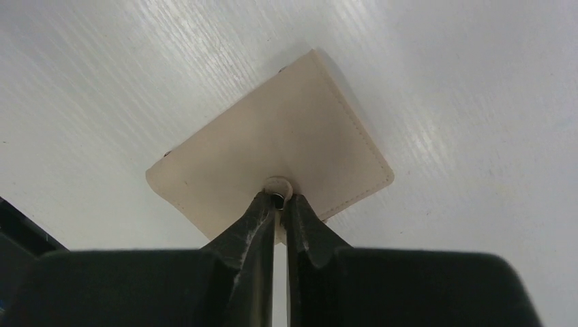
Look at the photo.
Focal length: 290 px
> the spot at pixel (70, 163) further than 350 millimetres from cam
No.
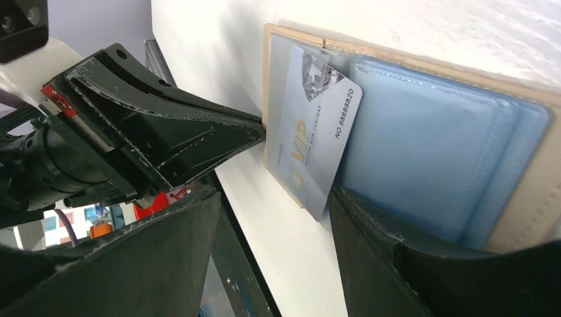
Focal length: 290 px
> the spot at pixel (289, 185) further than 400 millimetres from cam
No.
